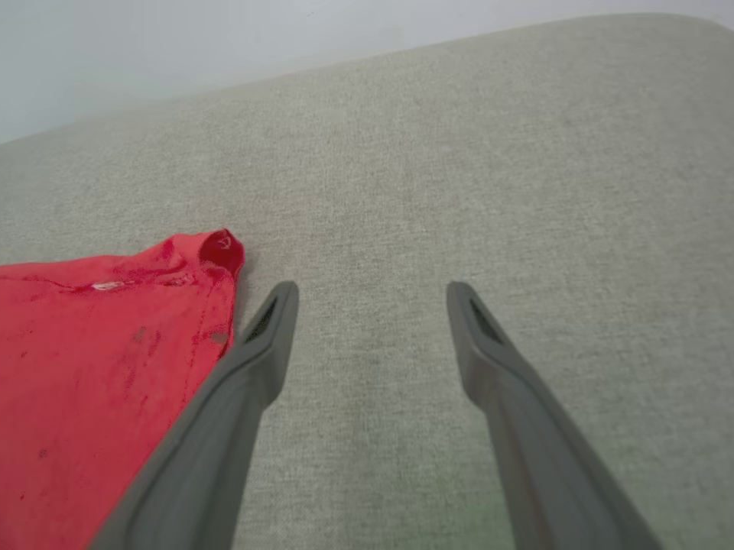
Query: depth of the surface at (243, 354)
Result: Depth: 7.9 centimeters.
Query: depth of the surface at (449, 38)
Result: Depth: 44.4 centimeters.
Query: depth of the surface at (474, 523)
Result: Depth: 11.8 centimeters.
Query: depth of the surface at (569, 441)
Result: Depth: 6.4 centimeters.
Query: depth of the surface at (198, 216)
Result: Depth: 21.0 centimeters.
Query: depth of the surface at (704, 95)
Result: Depth: 20.7 centimeters.
